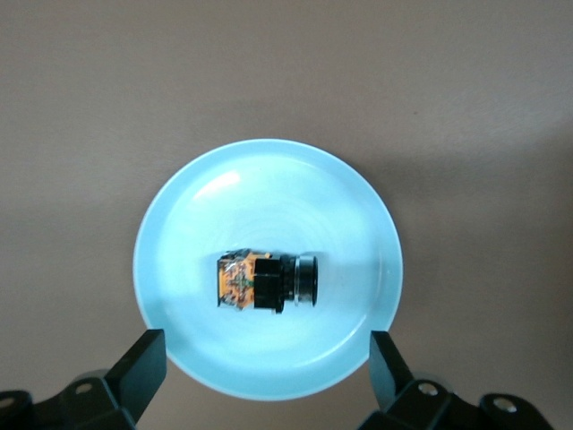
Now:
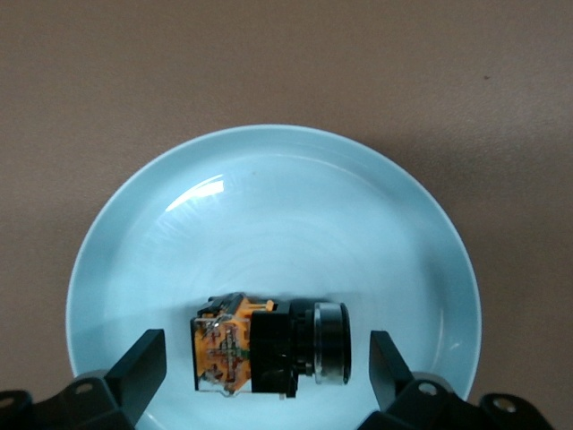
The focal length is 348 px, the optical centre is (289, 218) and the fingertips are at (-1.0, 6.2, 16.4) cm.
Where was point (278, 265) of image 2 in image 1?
[274, 231]
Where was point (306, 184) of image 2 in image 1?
[295, 178]
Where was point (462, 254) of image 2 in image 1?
[393, 230]
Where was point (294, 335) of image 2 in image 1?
[282, 274]
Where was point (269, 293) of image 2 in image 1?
[267, 249]
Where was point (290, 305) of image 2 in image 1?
[280, 257]
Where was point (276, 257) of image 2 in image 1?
[272, 226]
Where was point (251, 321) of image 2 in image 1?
[255, 262]
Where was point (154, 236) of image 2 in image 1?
[192, 208]
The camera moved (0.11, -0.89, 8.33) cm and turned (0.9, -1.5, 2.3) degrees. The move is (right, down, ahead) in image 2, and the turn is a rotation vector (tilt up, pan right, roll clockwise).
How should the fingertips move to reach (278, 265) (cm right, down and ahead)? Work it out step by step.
Match in image 1: (274, 231)
Lens distortion: small
Corrected for the turn = (274, 231) rotated by (-0.9, 1.5, -2.3) degrees = (284, 237)
Disparity in y = 237 - 265 = -28 px
Pixels from centre = 237 - 218 = 19 px
Depth = (focal length × move down - pixels from centre × move ahead) / disparity = (348 × (-0.89) - 19 × 8.33) / (-28) = (-309.72 - 158.27) / (-28) = -467.99 / (-28) = 16.7 cm
Right of the camera = (x - centre x) × depth / focal length = (278 - 289) × 16.7 / 348 = -0.5 cm
Down from the camera = (y - centre y) × depth / focal length = (265 - 218) × 16.7 / 348 = 2.3 cm
From the fingertips = (right, down, depth) - fingertips = (-0.5, 2.3, 16.7) - (-1.0, 6.2, 16.4) = (0.5, -3.9, 0.3) cm
If I closed now, would that point be between the fingertips? no
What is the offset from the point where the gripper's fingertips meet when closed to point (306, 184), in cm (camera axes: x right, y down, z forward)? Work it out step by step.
Match in image 1: (295, 178)
Lens distortion: small
Corrected for the turn = (295, 178) rotated by (-0.9, 1.5, -2.3) degrees = (303, 183)
Disparity in x = 303 - 306 = -3 px, too small to triangulate
Depth ≈ 15.8 cm
Right of the camera = (x - centre x) × depth / focal length = (306 - 289) × 15.8 / 348 = 0.8 cm
Down from the camera = (y - centre y) × depth / focal length = (184 - 218) × 15.8 / 348 = -1.5 cm
From the fingertips = (right, down, depth) - fingertips = (0.8, -1.5, 15.8) - (-1.0, 6.2, 16.4) = (1.8, -7.7, -0.6) cm
If I closed now, would that point be between the fingertips? no
